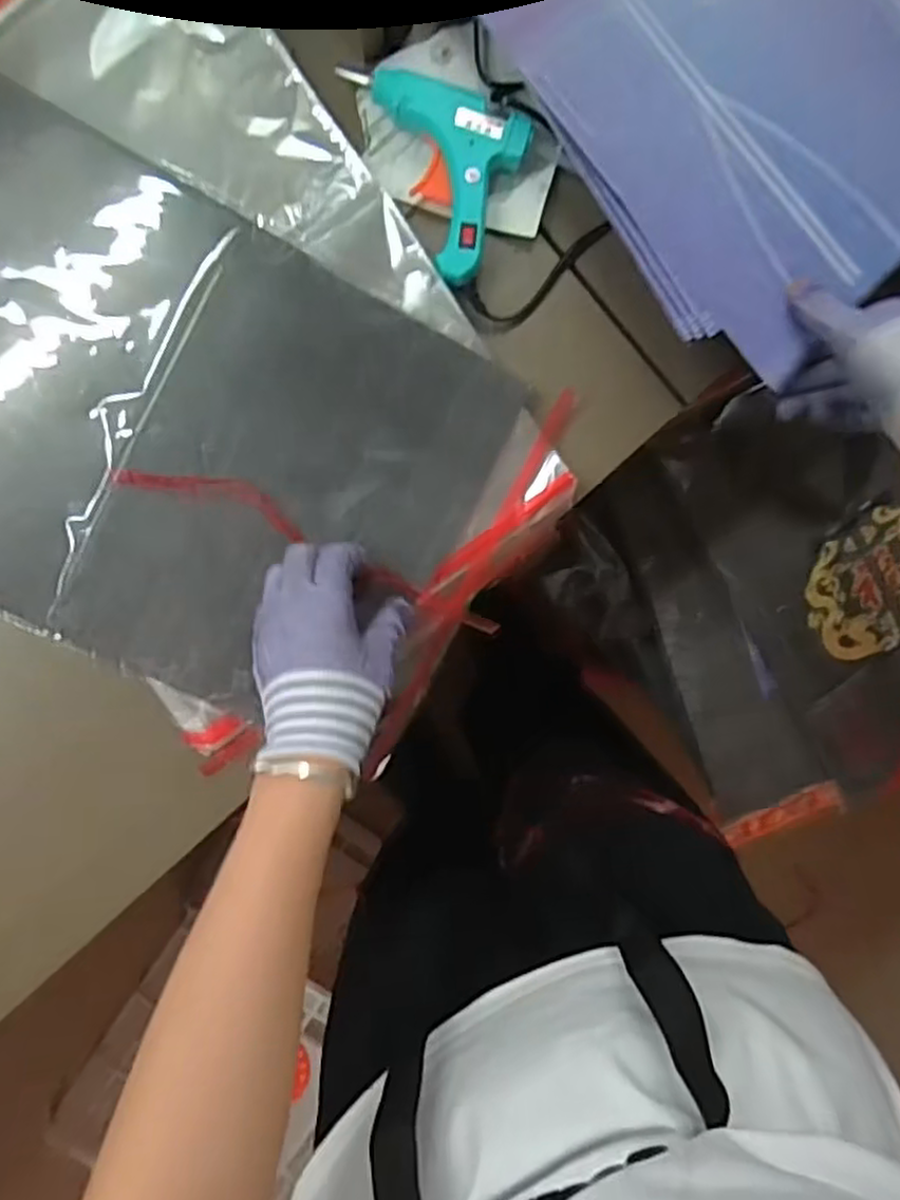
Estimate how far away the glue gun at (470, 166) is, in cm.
45.4
